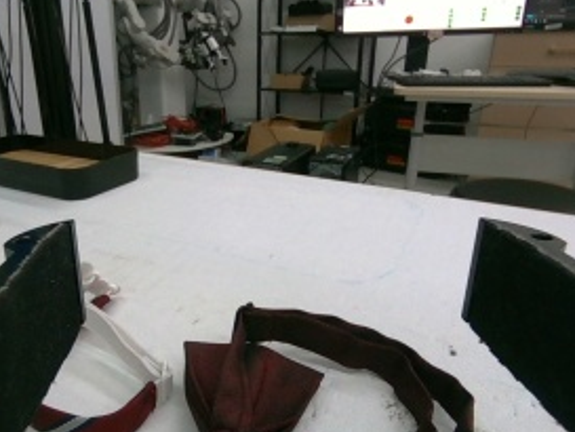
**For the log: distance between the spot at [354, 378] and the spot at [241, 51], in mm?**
3489 millimeters

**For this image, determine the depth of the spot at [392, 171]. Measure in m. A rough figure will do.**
2.95 meters

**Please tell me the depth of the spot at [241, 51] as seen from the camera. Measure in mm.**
3415 millimeters

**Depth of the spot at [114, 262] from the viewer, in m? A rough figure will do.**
0.28 meters

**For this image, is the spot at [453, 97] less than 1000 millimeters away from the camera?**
Nope

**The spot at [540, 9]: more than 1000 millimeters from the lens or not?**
Yep

